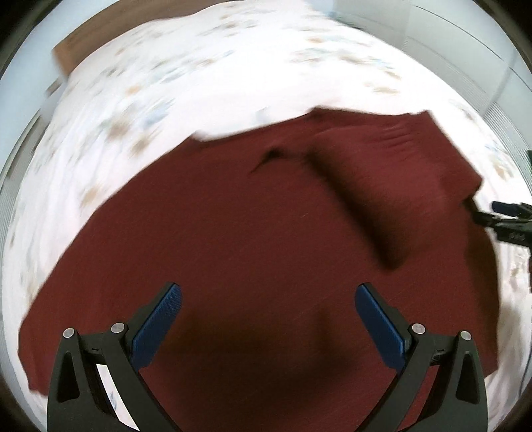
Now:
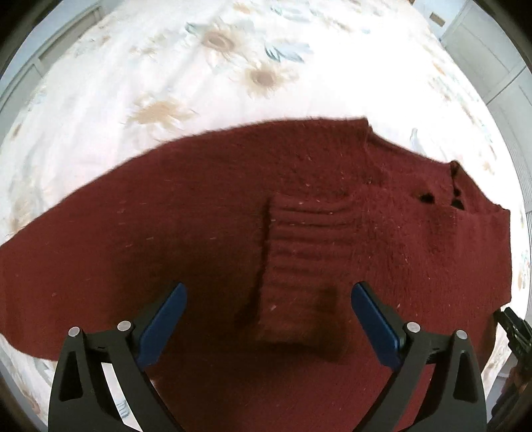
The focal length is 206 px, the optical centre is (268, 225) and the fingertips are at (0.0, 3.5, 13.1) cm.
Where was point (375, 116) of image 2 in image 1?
[218, 121]
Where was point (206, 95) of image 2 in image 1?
[113, 173]
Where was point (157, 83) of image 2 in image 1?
[88, 177]
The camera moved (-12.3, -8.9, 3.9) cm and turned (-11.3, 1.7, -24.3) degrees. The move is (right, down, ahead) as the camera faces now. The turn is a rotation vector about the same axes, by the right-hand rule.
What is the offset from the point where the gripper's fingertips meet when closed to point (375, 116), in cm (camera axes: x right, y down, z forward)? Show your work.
Same point in image 1: (218, 121)
Lens distortion: too large to triangulate
Estimated depth ~ 18.6 cm
Right of the camera ~ 12.1 cm
Down from the camera ~ -12.3 cm
Offset = (right, down, depth) - fingertips = (12.1, -12.3, 18.6) - (0.0, 3.5, 13.1) = (12.1, -15.8, 5.5) cm
Between the fingers? no
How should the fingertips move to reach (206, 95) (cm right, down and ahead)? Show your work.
Same point in image 1: (113, 173)
Lens distortion: too large to triangulate
Estimated depth ~ 16.8 cm
Right of the camera ~ -6.2 cm
Down from the camera ~ -12.9 cm
Offset = (right, down, depth) - fingertips = (-6.2, -12.9, 16.8) - (0.0, 3.5, 13.1) = (-6.2, -16.4, 3.7) cm
Between the fingers? no
